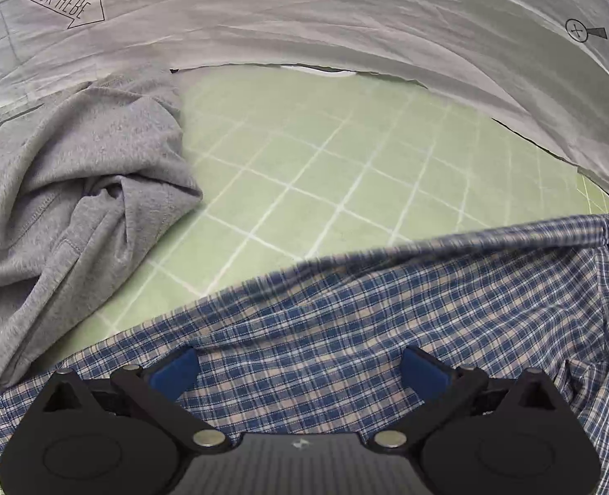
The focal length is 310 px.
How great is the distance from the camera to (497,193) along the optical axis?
8.37 inches

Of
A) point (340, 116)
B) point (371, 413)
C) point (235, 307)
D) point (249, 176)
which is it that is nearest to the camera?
point (371, 413)

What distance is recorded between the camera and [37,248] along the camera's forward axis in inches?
5.18

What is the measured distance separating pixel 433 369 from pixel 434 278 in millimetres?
71

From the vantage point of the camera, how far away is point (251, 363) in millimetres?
141

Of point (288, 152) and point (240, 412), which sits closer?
point (240, 412)

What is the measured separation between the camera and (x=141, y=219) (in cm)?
16.1

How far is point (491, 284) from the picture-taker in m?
0.17

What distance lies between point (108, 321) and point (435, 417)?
175 millimetres

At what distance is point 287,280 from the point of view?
0.522 ft

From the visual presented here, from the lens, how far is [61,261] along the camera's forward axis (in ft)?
0.42

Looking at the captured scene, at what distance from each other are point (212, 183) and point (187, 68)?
21.5cm

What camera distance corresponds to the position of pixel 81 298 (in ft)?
0.46

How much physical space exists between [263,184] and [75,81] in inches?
12.76

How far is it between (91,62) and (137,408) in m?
0.42

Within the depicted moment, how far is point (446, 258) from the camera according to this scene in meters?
0.17

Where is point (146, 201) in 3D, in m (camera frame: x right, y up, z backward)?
(-0.092, 0.029, -0.163)

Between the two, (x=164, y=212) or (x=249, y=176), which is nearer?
(x=164, y=212)

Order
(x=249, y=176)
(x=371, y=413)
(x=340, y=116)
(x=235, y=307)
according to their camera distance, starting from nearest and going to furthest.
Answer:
1. (x=371, y=413)
2. (x=235, y=307)
3. (x=249, y=176)
4. (x=340, y=116)

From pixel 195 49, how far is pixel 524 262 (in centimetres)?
39.5

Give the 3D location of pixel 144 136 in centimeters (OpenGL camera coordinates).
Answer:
(-10.6, 7.6, -17.7)

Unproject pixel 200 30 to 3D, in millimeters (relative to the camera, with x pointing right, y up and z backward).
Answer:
(-120, 261, -285)
